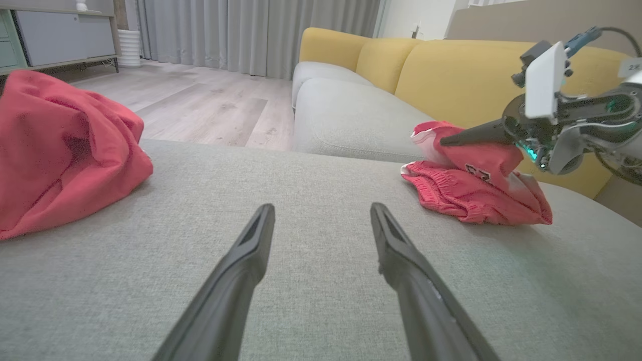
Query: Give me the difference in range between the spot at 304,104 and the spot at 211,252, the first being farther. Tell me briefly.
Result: About 0.82 metres further away.
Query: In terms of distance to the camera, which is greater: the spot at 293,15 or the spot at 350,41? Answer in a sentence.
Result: The spot at 293,15 sits farther back.
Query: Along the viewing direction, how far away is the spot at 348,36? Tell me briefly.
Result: 2.49 metres, roughly.
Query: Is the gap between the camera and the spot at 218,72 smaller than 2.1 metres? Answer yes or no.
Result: no
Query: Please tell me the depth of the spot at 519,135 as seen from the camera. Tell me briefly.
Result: Looks like 0.24 metres.
